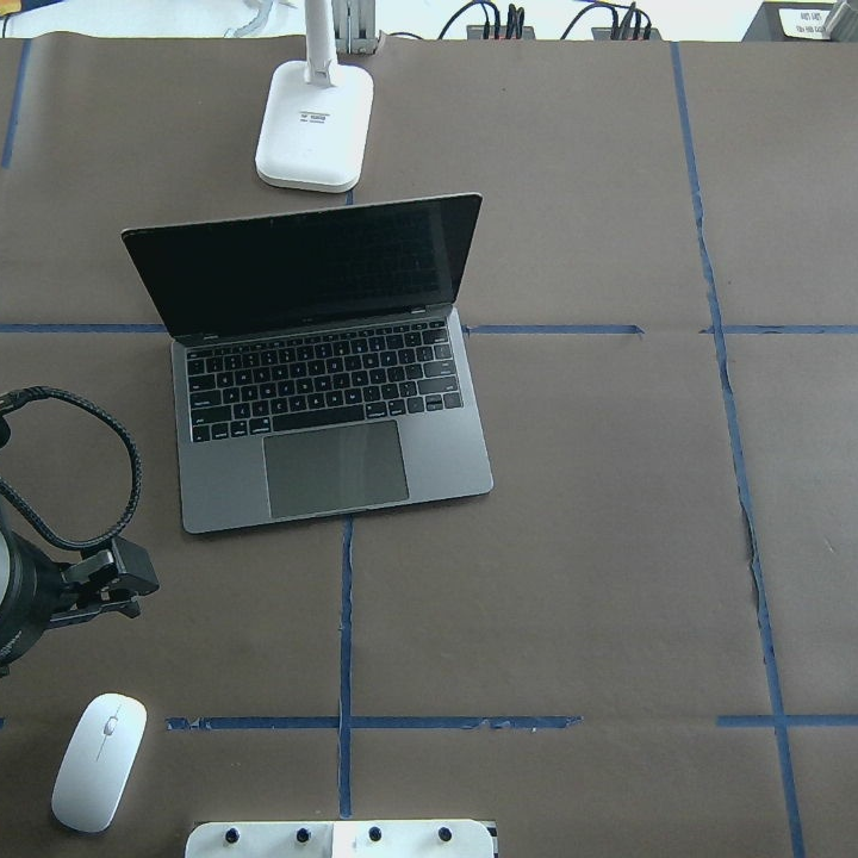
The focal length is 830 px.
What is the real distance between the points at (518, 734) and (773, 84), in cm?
83.3
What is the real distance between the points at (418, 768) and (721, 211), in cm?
69.1
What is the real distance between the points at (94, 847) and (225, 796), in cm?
11.7
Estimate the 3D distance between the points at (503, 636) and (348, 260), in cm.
42.4
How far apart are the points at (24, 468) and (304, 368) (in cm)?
30.0
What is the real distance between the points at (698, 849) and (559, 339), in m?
0.50
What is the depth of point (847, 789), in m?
0.74
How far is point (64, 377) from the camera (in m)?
0.88
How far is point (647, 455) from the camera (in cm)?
85.3
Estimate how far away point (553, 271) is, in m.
0.93
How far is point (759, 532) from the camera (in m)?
0.82
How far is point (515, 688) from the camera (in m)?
0.77
